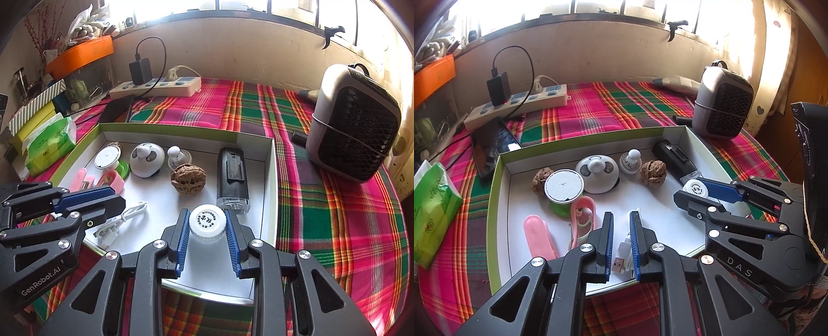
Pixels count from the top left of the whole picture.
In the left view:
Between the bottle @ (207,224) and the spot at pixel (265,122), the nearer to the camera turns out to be the bottle @ (207,224).
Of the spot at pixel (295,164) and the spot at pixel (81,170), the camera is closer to the spot at pixel (81,170).
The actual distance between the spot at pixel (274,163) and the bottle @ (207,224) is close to 76 millimetres.
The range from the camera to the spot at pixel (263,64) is 345 millimetres.
